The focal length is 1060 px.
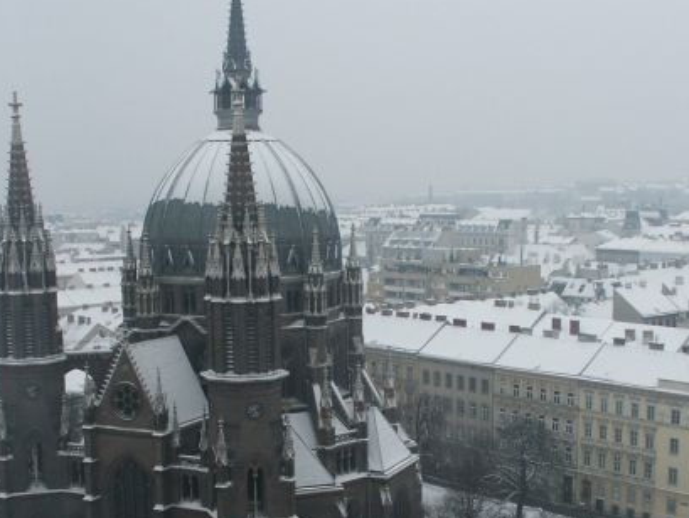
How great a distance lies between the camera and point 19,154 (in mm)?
57986

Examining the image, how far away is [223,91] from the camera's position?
6596cm

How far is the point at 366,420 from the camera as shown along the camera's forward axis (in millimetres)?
60118

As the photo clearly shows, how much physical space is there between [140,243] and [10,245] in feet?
26.1

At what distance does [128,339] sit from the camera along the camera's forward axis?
59055 mm

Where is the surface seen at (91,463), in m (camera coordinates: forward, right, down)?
(54.13, -12.99, 10.48)

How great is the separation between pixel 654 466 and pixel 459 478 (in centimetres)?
1450

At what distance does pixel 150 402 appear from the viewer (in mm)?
52983

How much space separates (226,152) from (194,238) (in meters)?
5.62

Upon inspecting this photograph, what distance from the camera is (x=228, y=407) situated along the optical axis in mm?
50957

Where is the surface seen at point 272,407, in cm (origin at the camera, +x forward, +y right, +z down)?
(5141, -353, 722)

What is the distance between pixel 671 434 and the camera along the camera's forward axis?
77387 millimetres

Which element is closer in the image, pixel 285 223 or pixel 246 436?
pixel 246 436

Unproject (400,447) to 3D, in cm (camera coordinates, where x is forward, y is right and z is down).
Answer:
(6224, 328, 1116)

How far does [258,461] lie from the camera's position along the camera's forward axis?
51.2m

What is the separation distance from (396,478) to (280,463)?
1166 centimetres

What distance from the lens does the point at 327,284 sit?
62477mm

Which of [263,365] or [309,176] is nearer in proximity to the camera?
[263,365]

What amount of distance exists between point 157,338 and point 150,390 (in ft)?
17.8

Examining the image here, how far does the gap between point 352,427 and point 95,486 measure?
569 inches

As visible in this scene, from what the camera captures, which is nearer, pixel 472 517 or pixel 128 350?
pixel 128 350
